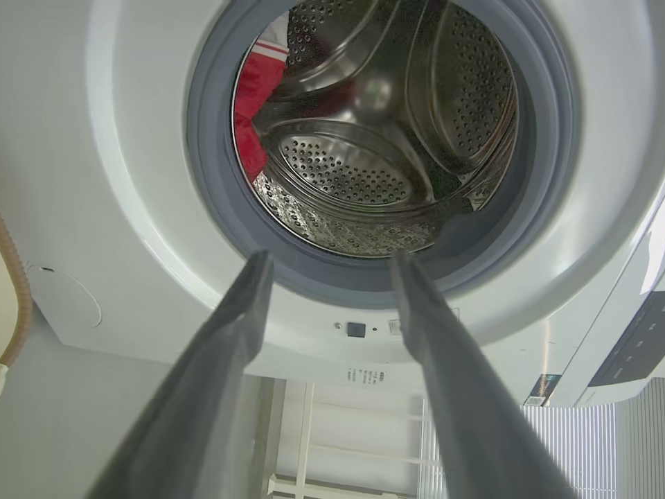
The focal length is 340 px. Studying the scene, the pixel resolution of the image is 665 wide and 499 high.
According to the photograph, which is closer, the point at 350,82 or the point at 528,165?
the point at 528,165

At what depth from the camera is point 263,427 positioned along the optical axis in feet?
5.416

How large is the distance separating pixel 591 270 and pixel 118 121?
0.476m

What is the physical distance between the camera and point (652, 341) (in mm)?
374

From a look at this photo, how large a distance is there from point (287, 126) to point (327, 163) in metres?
0.111

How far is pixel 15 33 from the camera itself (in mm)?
272

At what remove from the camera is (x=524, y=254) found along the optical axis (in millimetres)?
339

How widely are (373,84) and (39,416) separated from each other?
77.7 cm

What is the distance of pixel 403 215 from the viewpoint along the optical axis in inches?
30.33

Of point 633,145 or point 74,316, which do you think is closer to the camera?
point 633,145

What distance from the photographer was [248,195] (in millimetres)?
418

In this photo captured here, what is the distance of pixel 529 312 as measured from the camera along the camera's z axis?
36.7 cm

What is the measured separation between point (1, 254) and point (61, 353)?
311 mm

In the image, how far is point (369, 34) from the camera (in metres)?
0.577

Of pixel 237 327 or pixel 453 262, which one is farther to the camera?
pixel 453 262

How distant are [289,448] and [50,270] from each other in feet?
6.184

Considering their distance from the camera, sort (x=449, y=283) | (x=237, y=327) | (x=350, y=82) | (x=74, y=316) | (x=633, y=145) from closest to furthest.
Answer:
(x=237, y=327) → (x=633, y=145) → (x=449, y=283) → (x=74, y=316) → (x=350, y=82)

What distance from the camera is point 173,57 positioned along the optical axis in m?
0.287

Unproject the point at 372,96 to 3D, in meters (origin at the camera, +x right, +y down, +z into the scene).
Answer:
(0.075, -0.289, 0.640)

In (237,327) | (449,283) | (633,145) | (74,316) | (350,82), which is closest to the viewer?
(237,327)

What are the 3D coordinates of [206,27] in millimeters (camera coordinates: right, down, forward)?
(-102, -179, 270)

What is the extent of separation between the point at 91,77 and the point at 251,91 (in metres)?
0.182

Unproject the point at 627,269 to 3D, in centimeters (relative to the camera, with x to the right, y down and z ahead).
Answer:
(28.1, 1.9, 31.6)
